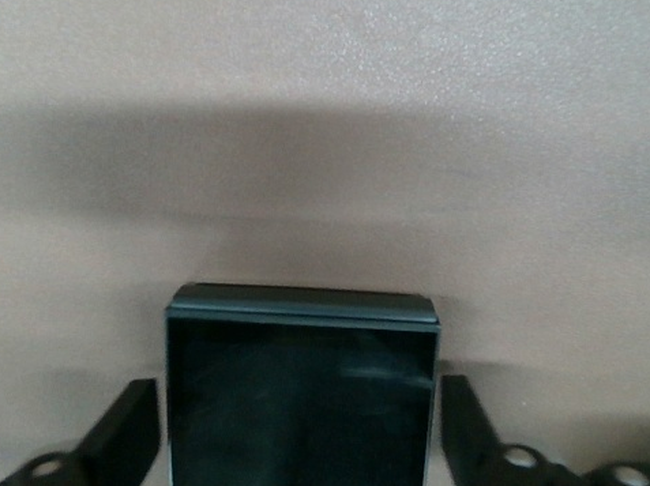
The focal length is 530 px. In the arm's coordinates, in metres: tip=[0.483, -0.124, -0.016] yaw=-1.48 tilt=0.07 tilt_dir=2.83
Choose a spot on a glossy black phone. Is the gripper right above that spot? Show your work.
Glossy black phone: at (296, 409)
Where the gripper would land: (299, 391)
Gap right in the image ≈ 0.002 m
Gap up in the image ≈ 0.012 m, after correcting for the viewing angle (in raw pixels, the point is below the landing spot)
Image right, in the arm's axes = (cos(yaw), sin(yaw)) = (cos(-1.48), sin(-1.48)) = (0.091, -0.996)
Image up, in the arm's axes = (-sin(yaw), cos(yaw)) = (0.996, 0.091)
Move = gap right × image right + gap up × image up = 0.002 × (0.091, -0.996) + 0.012 × (0.996, 0.091) = (0.012, -0.001) m
New position = tip + move = (0.483, -0.124) + (0.012, -0.001) = (0.495, -0.125) m
Length of the move = √(0.012² + (-0.001)²) = 0.012 m
Lined up (within 0.02 m)? 0.012 < 0.02, so yes
